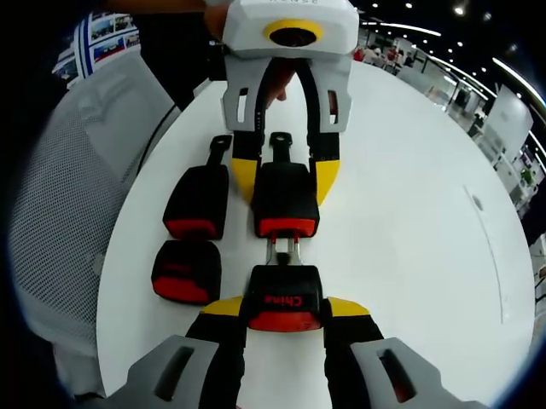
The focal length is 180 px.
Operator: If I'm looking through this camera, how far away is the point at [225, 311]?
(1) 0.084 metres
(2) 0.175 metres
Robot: 1
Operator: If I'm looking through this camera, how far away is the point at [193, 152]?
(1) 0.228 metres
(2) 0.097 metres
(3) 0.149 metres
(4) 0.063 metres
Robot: 1
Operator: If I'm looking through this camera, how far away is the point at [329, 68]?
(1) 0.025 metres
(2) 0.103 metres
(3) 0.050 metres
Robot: 2
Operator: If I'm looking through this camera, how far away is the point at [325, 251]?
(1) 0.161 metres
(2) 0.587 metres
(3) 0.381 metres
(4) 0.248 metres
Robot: 1
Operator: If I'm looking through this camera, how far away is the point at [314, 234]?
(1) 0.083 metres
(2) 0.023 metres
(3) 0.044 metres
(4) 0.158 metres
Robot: 4
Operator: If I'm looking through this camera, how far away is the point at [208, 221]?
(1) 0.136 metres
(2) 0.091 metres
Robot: 1
